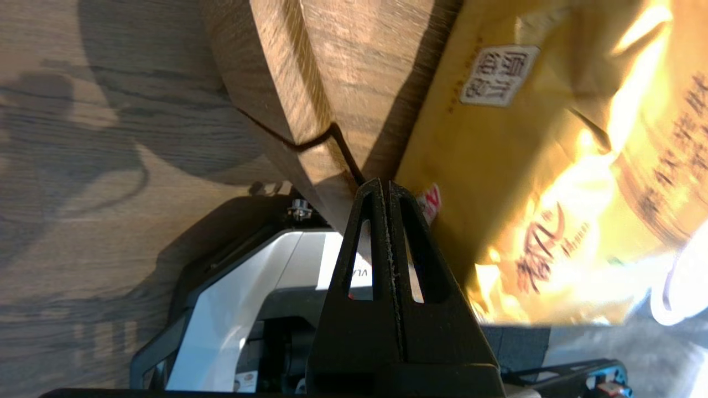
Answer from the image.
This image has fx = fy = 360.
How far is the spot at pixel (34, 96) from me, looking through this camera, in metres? Approximately 0.536 m.
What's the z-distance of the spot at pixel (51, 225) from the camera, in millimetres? Maybe 612 mm.
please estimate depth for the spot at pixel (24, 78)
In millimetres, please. It's about 523 mm away.
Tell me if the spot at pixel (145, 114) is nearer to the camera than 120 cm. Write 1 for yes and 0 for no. 1
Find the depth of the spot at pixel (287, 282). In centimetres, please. Somewhere near 53.8 cm.
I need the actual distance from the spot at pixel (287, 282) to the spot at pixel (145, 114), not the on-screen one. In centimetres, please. roughly 37.8 cm
